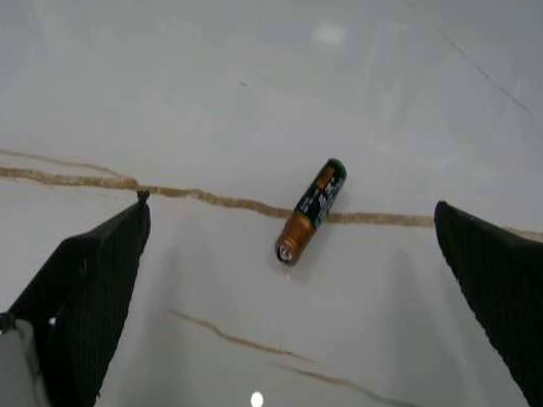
(1) What's the grasp width for the small battery (metres)? Leave out the unit.
Solution: 0.011
